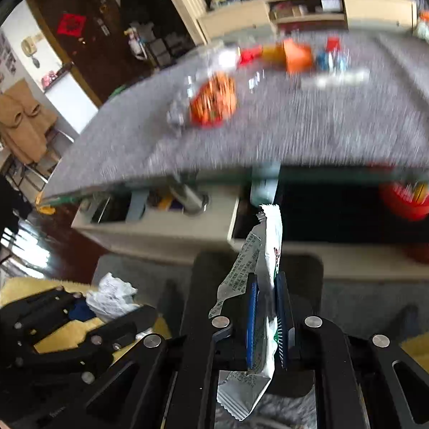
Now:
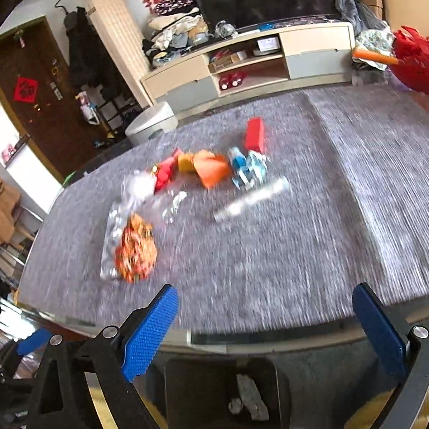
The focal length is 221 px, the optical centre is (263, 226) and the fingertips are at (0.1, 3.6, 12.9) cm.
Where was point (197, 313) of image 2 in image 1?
[280, 144]
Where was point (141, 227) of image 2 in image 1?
[226, 77]
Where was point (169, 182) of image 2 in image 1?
[251, 64]
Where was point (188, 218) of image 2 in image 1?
[270, 86]
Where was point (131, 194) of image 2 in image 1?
[214, 62]
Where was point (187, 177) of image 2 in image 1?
[269, 62]
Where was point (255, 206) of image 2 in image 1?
[339, 83]
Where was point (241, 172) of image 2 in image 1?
[328, 59]
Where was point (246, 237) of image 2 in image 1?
[332, 100]
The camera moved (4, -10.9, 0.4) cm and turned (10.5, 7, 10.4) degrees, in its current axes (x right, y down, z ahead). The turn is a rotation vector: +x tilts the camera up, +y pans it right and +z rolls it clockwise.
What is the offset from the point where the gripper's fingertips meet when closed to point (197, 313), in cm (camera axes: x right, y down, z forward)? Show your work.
In image 1: (280, 144)
Lens distortion: too large to triangulate
Depth ≈ 17.5 cm
Right of the camera ≈ -5.8 cm
Down from the camera ≈ 7.5 cm
Offset = (right, down, depth) − fingertips = (-5.8, 7.5, 17.5) − (0.1, 3.6, 12.9) = (-5.9, 3.9, 4.6) cm
Is that point where the fingertips would close? no
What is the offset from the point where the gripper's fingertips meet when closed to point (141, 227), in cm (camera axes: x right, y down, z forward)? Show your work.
In image 1: (226, 77)
Lens distortion: too large to triangulate
Depth ≈ 20.6 cm
Right of the camera ≈ -12.8 cm
Down from the camera ≈ 0.1 cm
Offset = (right, down, depth) − fingertips = (-12.8, 0.1, 20.6) − (0.1, 3.6, 12.9) = (-12.9, -3.5, 7.7) cm
Is that point where the fingertips would close? no
